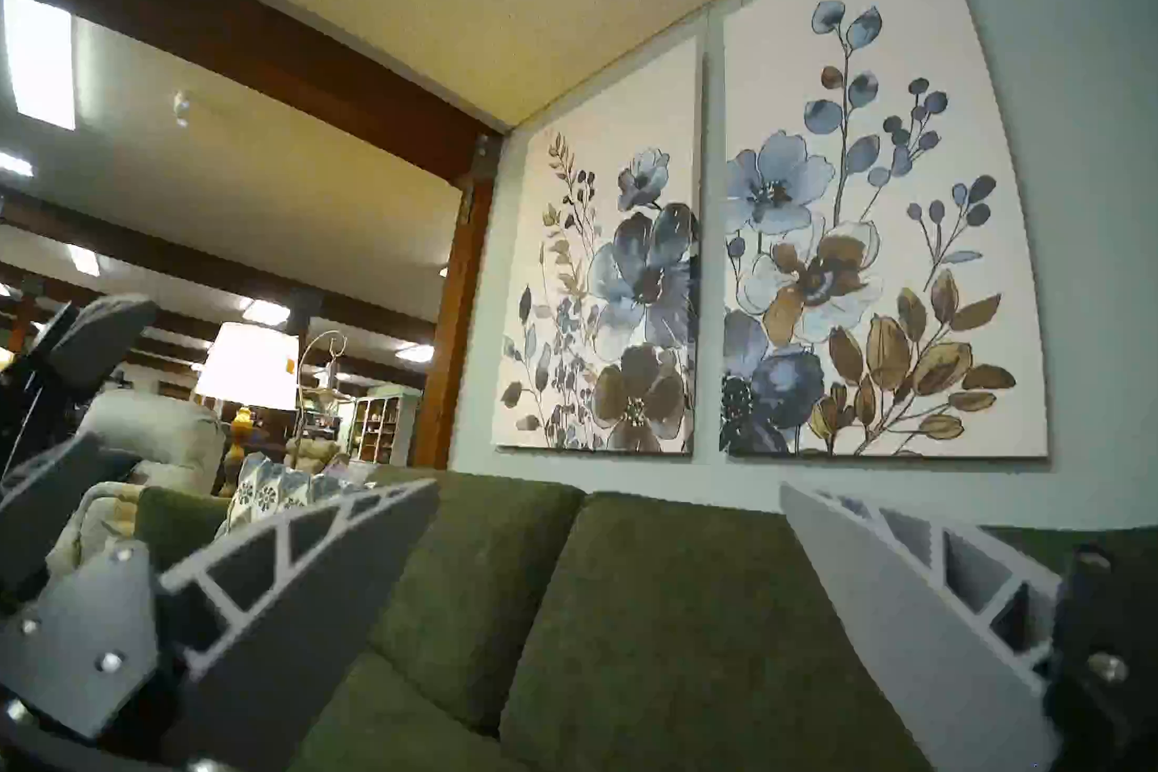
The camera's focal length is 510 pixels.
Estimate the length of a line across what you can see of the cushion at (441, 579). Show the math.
Actual span ≈ 43.5 cm
Edge pixels: (406, 674), (482, 475)
Span in pixels = sqrt((482 - 406)^2 + (674 - 475)^2) = 213 px
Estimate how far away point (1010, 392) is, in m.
0.754
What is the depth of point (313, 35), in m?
1.718
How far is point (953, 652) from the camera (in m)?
0.061
